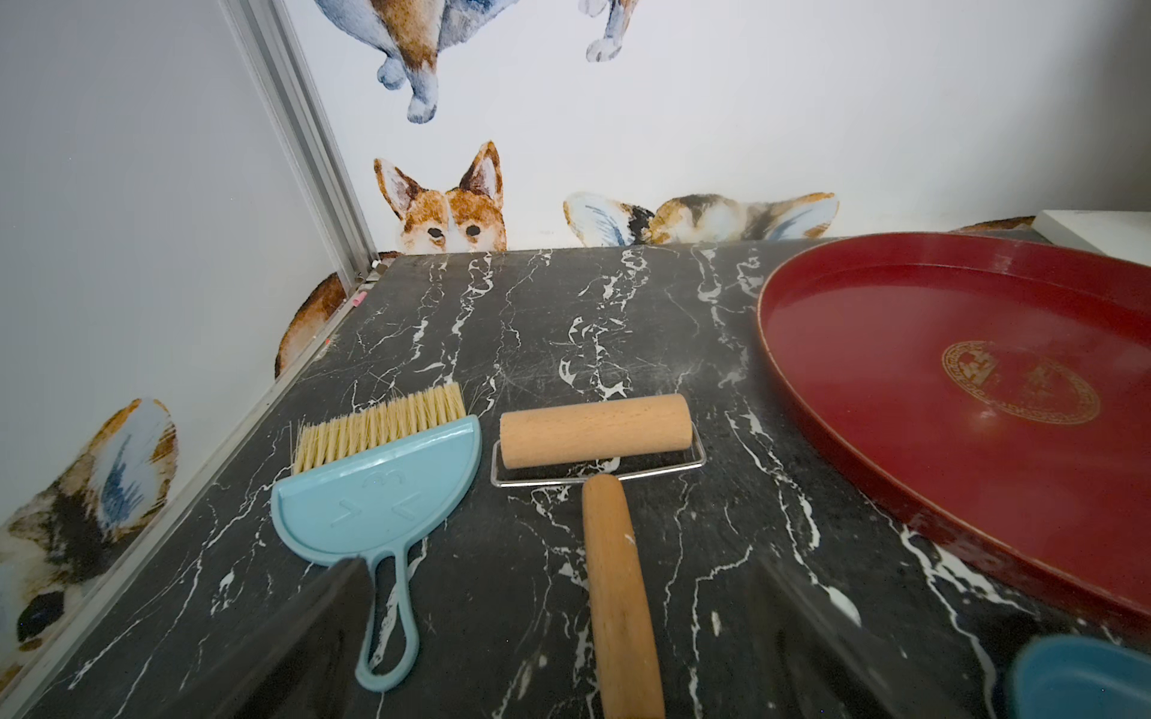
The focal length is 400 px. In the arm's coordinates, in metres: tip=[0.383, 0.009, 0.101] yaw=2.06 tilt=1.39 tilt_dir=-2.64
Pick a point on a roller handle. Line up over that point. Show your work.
Roller handle: at (629, 687)
Spot straight below the gripper: (582, 707)
Offset right in the picture ≈ 0.018 m
Offset up in the picture ≈ 0.000 m
Picture right, in the arm's axes = (cos(yaw), sin(yaw)) = (cos(2.06), sin(2.06)) = (-0.470, 0.883)
Picture up, in the arm's axes = (-sin(yaw), cos(yaw)) = (-0.883, -0.470)
Move = offset right × picture right + offset up × picture up = 0.018 × (-0.470, 0.883) + 0.000 × (-0.883, -0.470) = (-0.008, 0.016) m
Goal = tip + move = (0.383, 0.009) + (-0.008, 0.016) = (0.375, 0.025) m
Length of the move = √((-0.008)² + 0.016²) = 0.018 m
Lined up before the move (within 0.02 m)? 0.018 < 0.02, so yes
